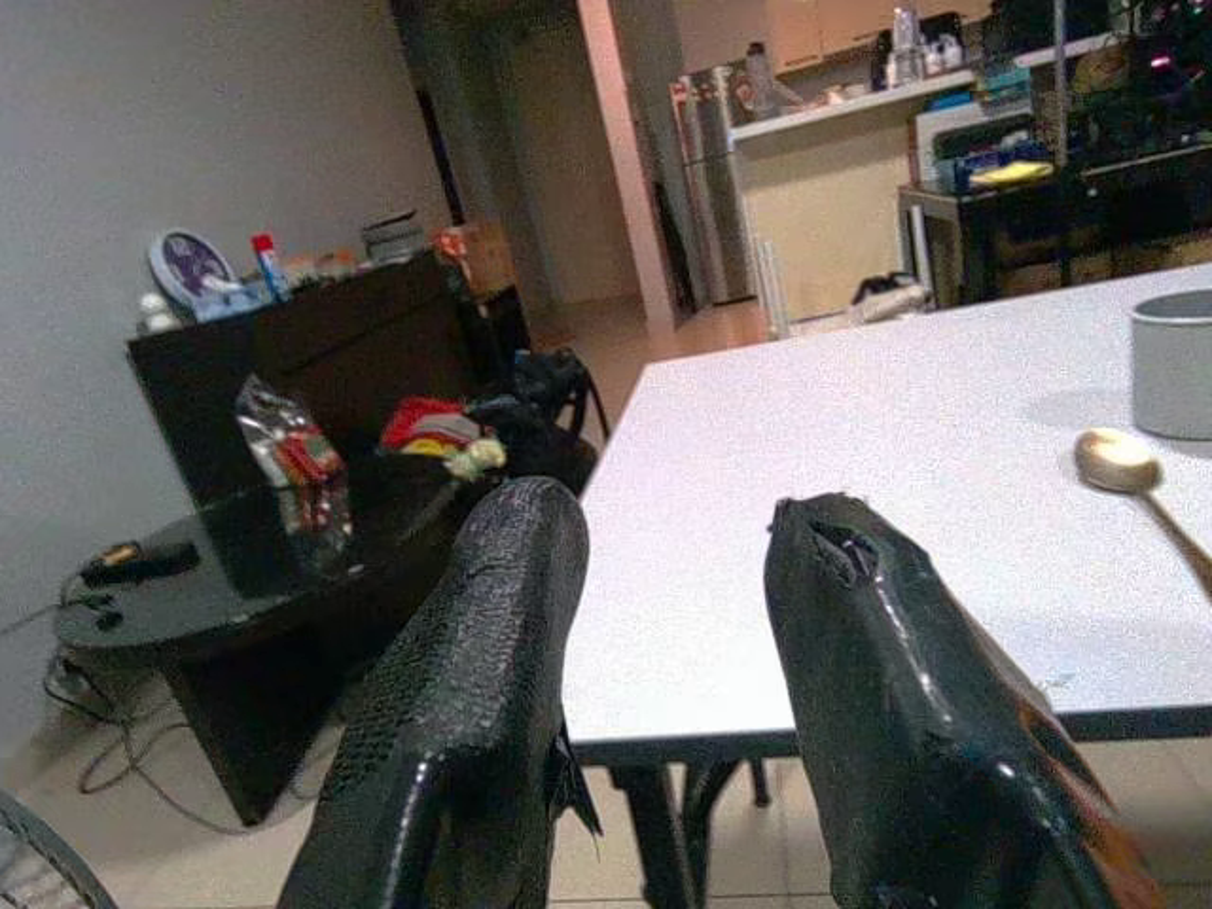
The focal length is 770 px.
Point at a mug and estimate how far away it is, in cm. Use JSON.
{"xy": [1171, 326], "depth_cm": 45.9}
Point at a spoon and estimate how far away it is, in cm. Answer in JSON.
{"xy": [1118, 463], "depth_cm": 43.6}
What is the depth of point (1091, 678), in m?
0.31
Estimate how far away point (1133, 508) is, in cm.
41.6
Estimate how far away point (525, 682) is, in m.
0.06
